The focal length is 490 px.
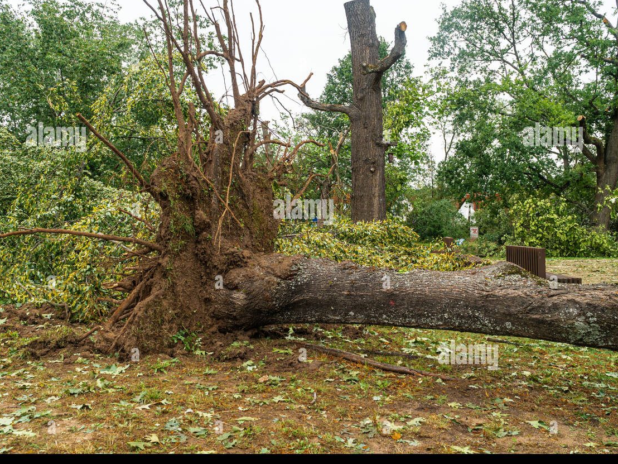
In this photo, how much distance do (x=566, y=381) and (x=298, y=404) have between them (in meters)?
2.76

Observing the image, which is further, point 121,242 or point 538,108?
point 538,108

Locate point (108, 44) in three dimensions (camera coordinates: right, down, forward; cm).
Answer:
(-651, -607, 1601)

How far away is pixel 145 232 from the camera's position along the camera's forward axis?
6313 millimetres

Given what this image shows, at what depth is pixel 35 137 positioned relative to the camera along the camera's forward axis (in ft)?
45.9

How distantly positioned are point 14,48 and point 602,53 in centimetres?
2083

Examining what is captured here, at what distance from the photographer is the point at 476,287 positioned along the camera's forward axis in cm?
475

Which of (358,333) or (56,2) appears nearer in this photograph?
(358,333)

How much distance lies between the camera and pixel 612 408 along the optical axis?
4.09m

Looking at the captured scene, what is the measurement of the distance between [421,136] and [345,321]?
9807 mm

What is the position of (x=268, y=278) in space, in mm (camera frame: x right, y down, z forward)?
(-442, 498, 5303)

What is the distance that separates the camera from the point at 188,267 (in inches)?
215

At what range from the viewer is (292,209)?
322 inches

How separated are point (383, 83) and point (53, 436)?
23.4m

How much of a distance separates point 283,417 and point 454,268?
430 centimetres

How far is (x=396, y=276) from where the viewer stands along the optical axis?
17.0ft

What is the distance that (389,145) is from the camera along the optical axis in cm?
988

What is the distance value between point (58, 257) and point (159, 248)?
1.82 metres

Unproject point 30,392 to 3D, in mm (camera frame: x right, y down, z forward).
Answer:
(-2277, 1313, 3998)

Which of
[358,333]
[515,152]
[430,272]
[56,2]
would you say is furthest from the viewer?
[515,152]

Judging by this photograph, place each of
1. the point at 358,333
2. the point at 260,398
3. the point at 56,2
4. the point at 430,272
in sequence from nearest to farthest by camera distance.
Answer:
1. the point at 260,398
2. the point at 430,272
3. the point at 358,333
4. the point at 56,2

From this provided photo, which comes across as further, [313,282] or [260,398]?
[313,282]

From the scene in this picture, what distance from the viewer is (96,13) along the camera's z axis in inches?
706
